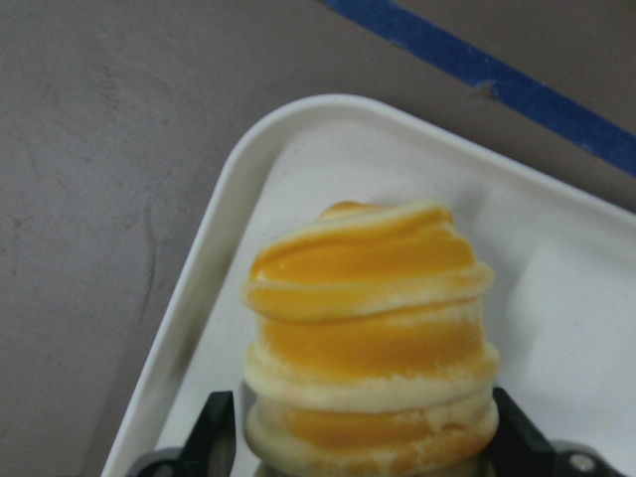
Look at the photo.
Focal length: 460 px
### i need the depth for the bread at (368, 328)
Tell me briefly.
The range from the camera to the bread at (368, 328) is 10.1 cm.

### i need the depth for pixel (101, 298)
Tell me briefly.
The range from the camera to pixel (101, 298) is 15.2 cm.

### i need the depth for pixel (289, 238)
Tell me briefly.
The range from the camera to pixel (289, 238) is 11.3 cm.

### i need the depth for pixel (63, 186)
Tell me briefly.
The range from the camera to pixel (63, 186) is 14.8 cm.

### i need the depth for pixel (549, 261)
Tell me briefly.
The range from the camera to pixel (549, 261) is 13.5 cm.

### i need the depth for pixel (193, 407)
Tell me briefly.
The range from the camera to pixel (193, 407) is 15.2 cm.

